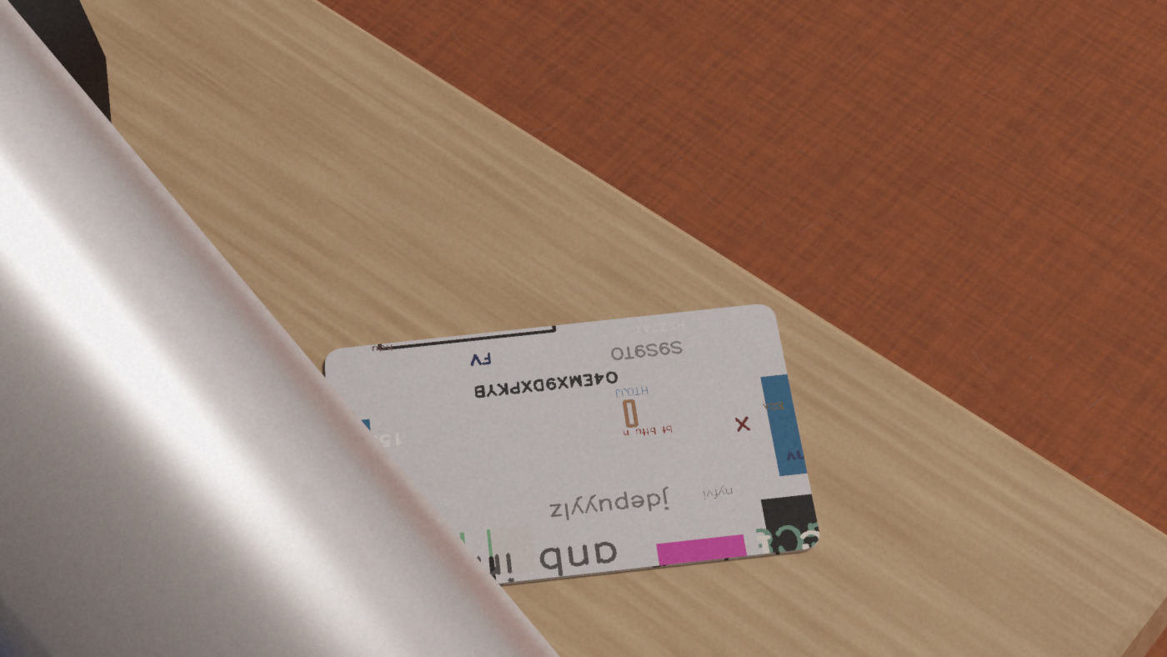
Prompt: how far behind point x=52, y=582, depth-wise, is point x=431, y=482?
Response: 9.2 in

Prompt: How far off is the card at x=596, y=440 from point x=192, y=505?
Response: 9.4 in

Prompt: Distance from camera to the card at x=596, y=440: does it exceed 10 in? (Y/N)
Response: Y

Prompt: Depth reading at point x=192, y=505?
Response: 6.6 in

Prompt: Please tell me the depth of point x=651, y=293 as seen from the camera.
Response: 16.7 in

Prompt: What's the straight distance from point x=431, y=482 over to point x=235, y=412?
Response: 8.9 in

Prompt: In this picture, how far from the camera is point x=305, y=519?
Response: 6.8 in

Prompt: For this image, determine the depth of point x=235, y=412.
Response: 6.8 in

